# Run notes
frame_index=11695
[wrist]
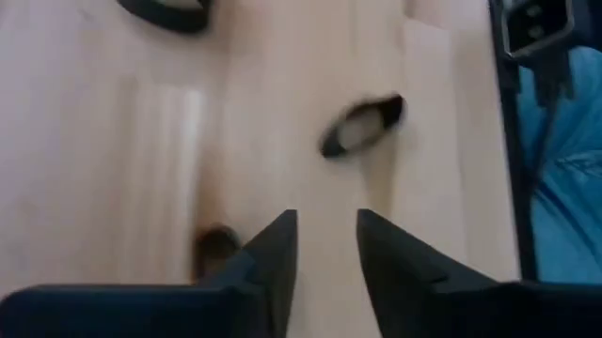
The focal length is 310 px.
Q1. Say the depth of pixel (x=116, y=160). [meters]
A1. Around 0.137 m.

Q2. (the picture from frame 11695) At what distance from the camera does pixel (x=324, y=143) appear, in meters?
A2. Around 0.173 m.

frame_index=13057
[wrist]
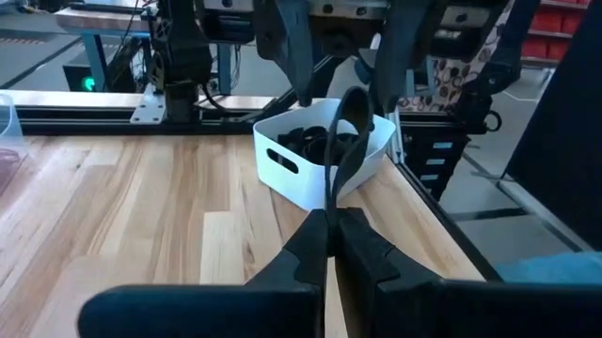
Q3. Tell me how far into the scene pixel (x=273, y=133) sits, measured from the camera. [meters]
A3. Around 0.459 m.

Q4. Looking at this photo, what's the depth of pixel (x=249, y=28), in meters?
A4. Around 0.204 m.

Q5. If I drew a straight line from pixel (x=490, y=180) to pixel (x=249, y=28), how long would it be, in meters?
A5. Around 2.508 m.

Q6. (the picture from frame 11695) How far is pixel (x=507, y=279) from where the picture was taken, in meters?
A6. Around 0.214 m.

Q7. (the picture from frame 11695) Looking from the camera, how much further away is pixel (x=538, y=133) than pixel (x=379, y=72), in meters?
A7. Around 0.036 m.

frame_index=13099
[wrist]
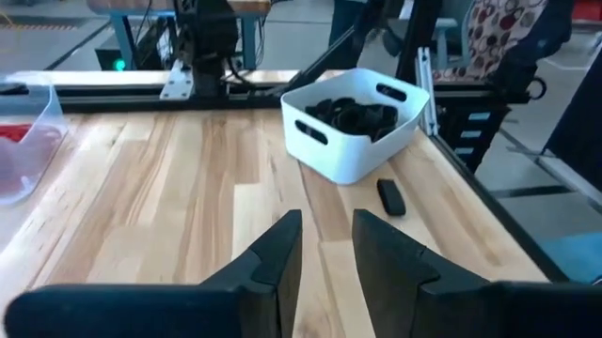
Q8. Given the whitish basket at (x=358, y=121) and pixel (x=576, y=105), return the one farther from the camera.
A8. Pixel (x=576, y=105).

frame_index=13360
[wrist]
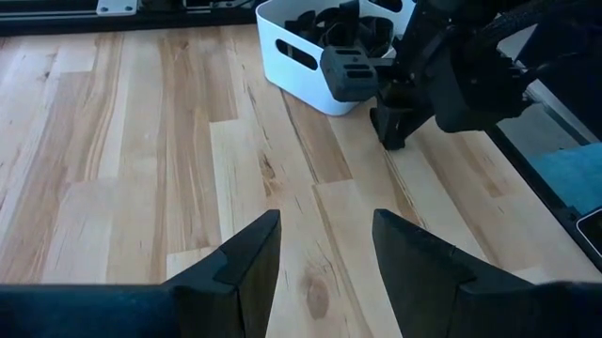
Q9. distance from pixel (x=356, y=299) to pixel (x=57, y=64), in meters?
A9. Around 0.434 m.

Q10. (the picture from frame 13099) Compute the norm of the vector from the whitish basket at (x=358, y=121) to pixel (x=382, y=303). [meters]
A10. Around 0.371 m.

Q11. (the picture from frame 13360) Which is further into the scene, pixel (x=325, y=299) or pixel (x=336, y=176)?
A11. Pixel (x=336, y=176).

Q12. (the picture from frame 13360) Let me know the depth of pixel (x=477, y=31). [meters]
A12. Around 0.208 m.

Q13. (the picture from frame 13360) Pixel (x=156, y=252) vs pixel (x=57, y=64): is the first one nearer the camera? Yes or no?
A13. Yes.

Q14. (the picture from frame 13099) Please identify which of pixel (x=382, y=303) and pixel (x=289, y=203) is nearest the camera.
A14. Pixel (x=382, y=303).

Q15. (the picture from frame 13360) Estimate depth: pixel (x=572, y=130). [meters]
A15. Around 1.737 m.

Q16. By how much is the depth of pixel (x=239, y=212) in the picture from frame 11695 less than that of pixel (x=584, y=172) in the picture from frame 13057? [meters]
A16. 1.584 m.

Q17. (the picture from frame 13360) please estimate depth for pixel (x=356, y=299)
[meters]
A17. Around 0.234 m.

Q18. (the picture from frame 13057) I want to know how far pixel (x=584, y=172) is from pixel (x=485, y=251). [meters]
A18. Around 0.764 m.

